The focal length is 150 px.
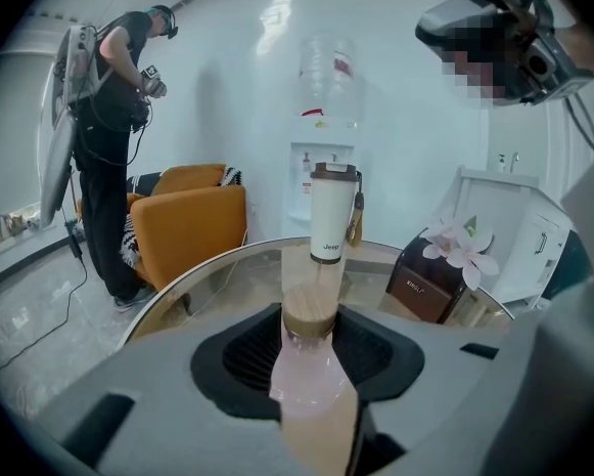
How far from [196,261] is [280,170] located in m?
0.682

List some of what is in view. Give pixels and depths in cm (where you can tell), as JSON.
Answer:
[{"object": "orange armchair", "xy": [189, 225], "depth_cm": 59.5}, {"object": "container", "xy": [310, 379]}, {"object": "standing person", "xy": [106, 142]}, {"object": "round wooden lid", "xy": [312, 313]}, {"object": "water dispenser", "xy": [327, 133]}]

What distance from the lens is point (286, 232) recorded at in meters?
0.684

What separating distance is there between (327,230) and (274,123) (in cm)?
86.5

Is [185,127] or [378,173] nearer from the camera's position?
[378,173]

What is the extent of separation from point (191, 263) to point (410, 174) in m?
1.242

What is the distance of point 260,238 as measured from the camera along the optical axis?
1.106 m

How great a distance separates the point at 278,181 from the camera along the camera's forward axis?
91.8 cm

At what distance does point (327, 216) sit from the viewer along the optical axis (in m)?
0.262

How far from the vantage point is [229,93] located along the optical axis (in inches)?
29.42

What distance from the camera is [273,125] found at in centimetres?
78.8

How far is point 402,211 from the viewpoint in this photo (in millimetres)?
809

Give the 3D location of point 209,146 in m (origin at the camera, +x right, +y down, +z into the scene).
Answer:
(-0.638, -0.640, 0.922)

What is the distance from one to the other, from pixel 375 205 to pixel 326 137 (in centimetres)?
52.9

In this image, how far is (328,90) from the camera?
0.462 meters

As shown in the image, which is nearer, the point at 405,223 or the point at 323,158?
the point at 323,158

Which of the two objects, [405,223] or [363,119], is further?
[405,223]

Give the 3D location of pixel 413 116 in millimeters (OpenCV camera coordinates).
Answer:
(655, -688, 584)
